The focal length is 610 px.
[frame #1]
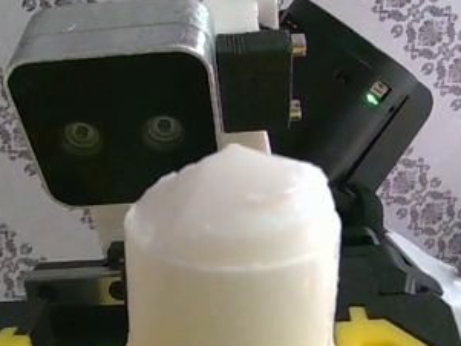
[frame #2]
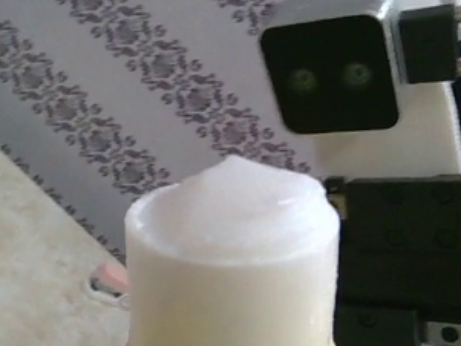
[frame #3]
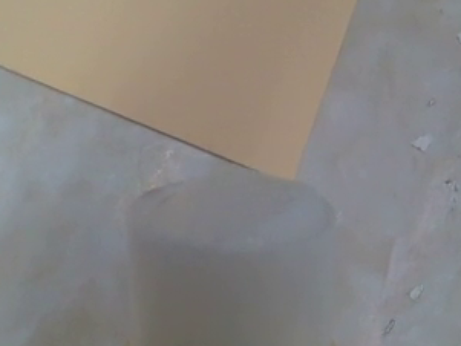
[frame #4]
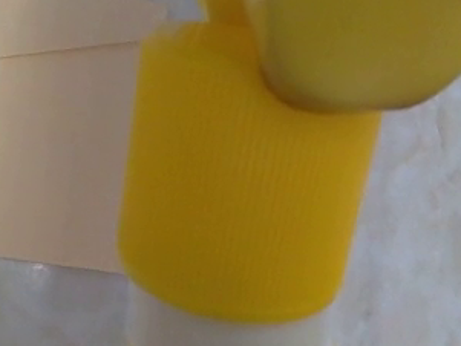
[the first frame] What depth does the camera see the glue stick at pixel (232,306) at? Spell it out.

six centimetres

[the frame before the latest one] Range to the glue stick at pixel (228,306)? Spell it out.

six centimetres

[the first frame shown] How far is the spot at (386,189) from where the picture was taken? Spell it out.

seventy-four centimetres

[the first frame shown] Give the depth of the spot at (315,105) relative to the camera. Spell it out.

twenty-two centimetres

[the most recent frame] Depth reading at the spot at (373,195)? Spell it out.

twenty-six centimetres

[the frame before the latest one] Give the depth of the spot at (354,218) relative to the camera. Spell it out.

twenty-two centimetres

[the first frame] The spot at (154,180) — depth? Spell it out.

fourteen centimetres

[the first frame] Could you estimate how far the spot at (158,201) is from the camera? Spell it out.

seven centimetres

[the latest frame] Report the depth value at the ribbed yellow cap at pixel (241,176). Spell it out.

five centimetres

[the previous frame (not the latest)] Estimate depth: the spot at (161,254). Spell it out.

six centimetres

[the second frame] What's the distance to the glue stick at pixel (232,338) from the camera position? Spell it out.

six centimetres

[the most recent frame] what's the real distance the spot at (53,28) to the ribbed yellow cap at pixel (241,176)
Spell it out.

twenty centimetres

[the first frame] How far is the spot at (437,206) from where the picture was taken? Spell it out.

seventy-six centimetres

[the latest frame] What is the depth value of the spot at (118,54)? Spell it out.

twenty-four centimetres

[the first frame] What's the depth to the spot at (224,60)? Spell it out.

thirteen centimetres

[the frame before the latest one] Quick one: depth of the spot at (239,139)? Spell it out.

twenty-one centimetres

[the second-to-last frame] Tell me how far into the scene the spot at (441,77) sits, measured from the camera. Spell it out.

twenty-three centimetres

